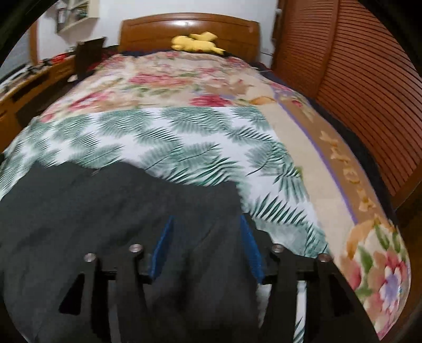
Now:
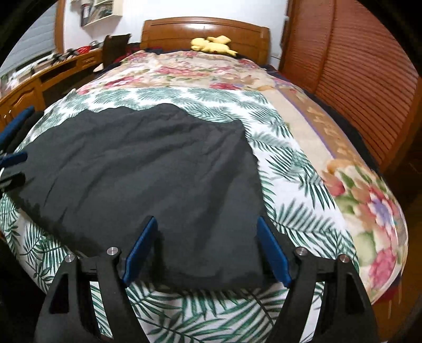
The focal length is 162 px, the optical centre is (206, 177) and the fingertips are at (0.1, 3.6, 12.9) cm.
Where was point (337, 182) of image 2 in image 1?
[355, 270]
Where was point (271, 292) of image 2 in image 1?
out of view
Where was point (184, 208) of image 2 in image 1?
out of view
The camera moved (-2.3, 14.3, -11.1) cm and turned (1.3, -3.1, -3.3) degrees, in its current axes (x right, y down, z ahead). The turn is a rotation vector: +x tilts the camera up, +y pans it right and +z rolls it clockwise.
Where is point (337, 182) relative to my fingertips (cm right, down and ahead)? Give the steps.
Same point in image 1: (355, 270)
Lens distortion: too large to triangulate
Estimated depth ≈ 22.6 cm
Right of the camera ≈ 24.4 cm
Down from the camera ≈ 1.0 cm
From the fingertips = (right, down, depth) - fingertips = (24.4, 1.0, 22.6) - (0.1, 3.6, 12.9) = (24.3, -2.6, 9.7) cm
Between the fingers? no
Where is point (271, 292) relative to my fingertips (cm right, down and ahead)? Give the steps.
Same point in image 1: out of view, so can't triangulate
Estimated depth ≈ 12.5 cm
Right of the camera ≈ 6.6 cm
Down from the camera ≈ 11.8 cm
From the fingertips = (right, down, depth) - fingertips = (6.6, 11.8, 12.5) - (0.1, 3.6, 12.9) = (6.5, 8.2, -0.4) cm
Between the fingers? no
